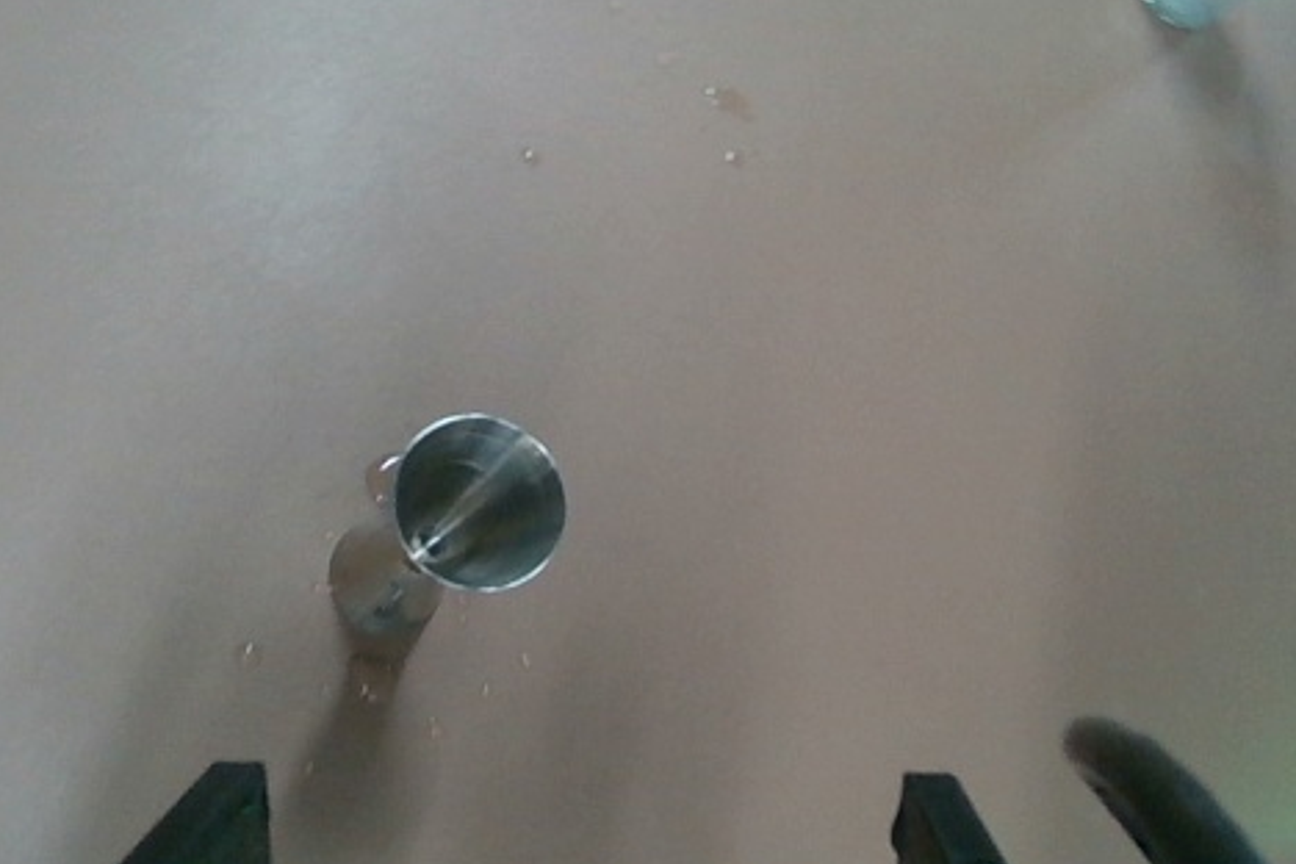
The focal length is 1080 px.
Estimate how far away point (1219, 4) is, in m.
0.693
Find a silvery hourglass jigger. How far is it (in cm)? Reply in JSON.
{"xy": [472, 519], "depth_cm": 29.5}
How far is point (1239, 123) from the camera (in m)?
0.718
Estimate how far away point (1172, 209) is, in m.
0.657
